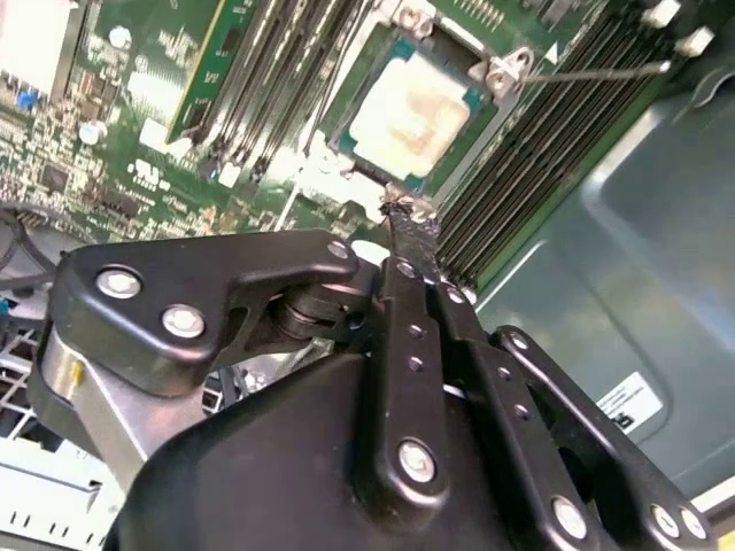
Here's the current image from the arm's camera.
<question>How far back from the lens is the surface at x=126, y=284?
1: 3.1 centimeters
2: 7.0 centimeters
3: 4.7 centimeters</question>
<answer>2: 7.0 centimeters</answer>
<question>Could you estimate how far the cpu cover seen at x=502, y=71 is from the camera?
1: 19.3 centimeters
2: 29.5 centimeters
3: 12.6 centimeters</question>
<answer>1: 19.3 centimeters</answer>
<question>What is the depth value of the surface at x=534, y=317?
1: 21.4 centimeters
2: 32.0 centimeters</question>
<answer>1: 21.4 centimeters</answer>
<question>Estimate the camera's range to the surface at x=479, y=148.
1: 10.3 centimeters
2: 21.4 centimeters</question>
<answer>2: 21.4 centimeters</answer>
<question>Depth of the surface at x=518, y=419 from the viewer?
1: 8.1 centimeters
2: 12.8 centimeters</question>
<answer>1: 8.1 centimeters</answer>
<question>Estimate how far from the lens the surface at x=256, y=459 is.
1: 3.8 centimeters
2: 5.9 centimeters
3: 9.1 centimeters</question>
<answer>2: 5.9 centimeters</answer>
